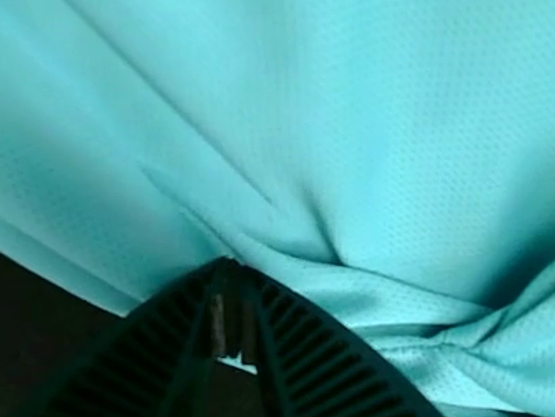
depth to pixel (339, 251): 14cm
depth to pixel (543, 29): 11cm
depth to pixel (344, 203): 13cm
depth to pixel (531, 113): 12cm
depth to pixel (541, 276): 13cm
